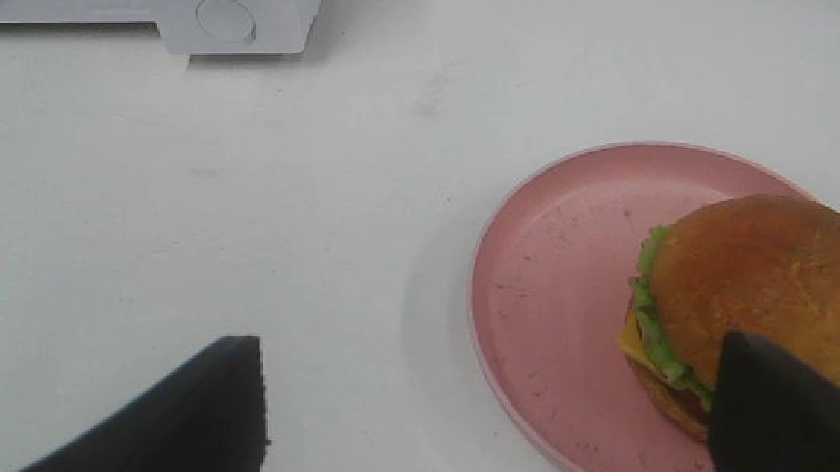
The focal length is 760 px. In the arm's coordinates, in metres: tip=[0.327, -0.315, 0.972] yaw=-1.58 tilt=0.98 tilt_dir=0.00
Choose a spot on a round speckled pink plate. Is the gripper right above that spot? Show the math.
Round speckled pink plate: at (557, 302)
Where the gripper would land: below the picture
Gap right in the picture ≈ 0.041 m
Gap up in the picture ≈ 0.139 m
Picture right, in the arm's axes = (cos(yaw), sin(yaw)) = (cos(-1.58), sin(-1.58)) = (-0.009, -1.000)
Picture up, in the arm's axes = (-sin(yaw), cos(yaw)) = (1.000, -0.009)
Move = gap right × picture right + gap up × picture up = 0.041 × (-0.009, -1.000) + 0.139 × (1.000, -0.009) = (0.139, -0.042) m
New position = tip + move = (0.327, -0.315) + (0.139, -0.042) = (0.466, -0.357) m
Length of the move = √(0.139² + (-0.042)²) = 0.145 m
Lined up (within 0.02 m)? 0.145 ≥ 0.02, so no
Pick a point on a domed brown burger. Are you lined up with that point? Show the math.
Domed brown burger: at (769, 302)
Where the gripper would land: below the picture
Gap right in the picture ≈ 0.113 m
Gap up in the picture ≈ 0.093 m
Picture right, in the arm's axes = (cos(yaw), sin(yaw)) = (cos(-1.58), sin(-1.58)) = (-0.009, -1.000)
Picture up, in the arm's axes = (-sin(yaw), cos(yaw)) = (1.000, -0.009)
Move = gap right × picture right + gap up × picture up = 0.113 × (-0.009, -1.000) + 0.093 × (1.000, -0.009) = (0.092, -0.114) m
New position = tip + move = (0.327, -0.315) + (0.092, -0.114) = (0.419, -0.429) m
Length of the move = √(0.092² + (-0.114)²) = 0.146 m
Lined up (within 0.02 m)? 0.146 ≥ 0.02, so no
